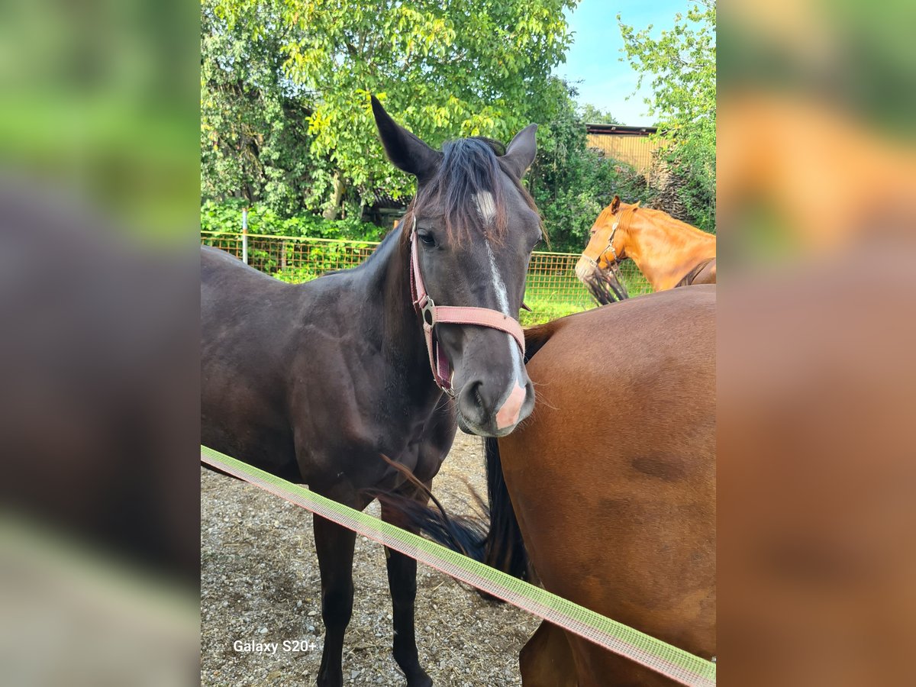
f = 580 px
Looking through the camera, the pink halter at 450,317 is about 47.4 inches away.
